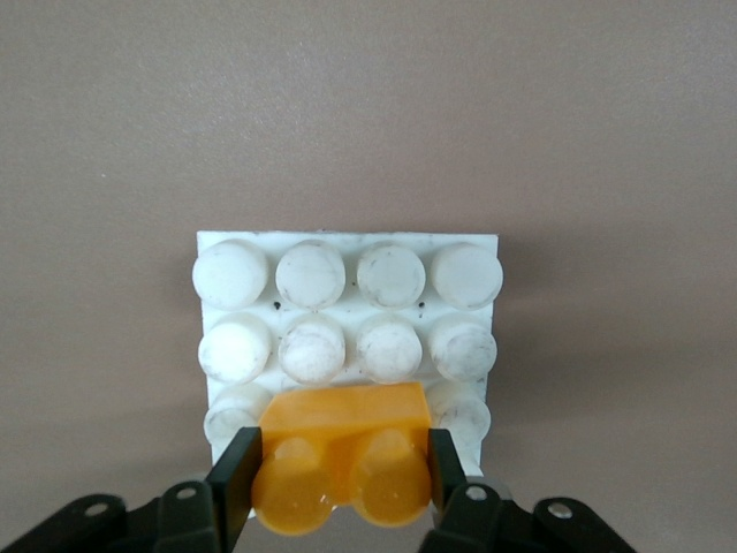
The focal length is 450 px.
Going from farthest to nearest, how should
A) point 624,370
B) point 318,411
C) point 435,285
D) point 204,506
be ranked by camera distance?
point 624,370 > point 435,285 > point 318,411 > point 204,506

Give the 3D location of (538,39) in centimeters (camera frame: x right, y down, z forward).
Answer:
(6.8, -9.9, 18.1)

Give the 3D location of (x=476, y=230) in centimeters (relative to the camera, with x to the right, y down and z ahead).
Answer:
(4.6, -2.2, 19.9)

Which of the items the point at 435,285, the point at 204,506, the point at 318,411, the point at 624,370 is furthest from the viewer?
the point at 624,370

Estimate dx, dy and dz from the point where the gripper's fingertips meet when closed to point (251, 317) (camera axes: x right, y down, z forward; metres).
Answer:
(-0.040, -0.047, 0.024)

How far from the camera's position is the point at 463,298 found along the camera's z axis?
18.6 centimetres

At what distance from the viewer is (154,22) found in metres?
0.170

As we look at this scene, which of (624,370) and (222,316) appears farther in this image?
(624,370)

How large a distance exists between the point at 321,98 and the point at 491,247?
0.316 ft

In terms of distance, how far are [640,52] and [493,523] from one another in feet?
0.632

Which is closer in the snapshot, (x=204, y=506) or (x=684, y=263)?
(x=204, y=506)

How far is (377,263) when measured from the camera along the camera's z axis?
7.14 inches

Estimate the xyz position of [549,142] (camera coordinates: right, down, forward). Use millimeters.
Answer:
(77, -60, 191)

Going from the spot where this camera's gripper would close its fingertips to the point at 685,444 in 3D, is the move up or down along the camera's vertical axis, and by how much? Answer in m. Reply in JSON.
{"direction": "down", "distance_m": 0.023}

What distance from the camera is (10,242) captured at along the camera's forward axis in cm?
18.5

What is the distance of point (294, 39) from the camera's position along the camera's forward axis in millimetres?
175

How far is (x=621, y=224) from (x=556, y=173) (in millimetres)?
40

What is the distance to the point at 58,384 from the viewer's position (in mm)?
200

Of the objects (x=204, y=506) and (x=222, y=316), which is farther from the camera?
(x=222, y=316)

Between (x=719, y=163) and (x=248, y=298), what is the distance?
0.215 m

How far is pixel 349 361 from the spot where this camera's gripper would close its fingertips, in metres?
0.043

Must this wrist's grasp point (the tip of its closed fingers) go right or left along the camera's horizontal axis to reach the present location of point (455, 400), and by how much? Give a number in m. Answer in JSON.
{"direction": "right", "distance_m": 0.047}

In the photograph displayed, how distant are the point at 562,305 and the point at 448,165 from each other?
8.6cm

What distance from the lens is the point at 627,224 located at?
20.2 centimetres

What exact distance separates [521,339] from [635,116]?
11.0 cm

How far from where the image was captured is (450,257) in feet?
0.605

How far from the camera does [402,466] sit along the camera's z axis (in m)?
0.140
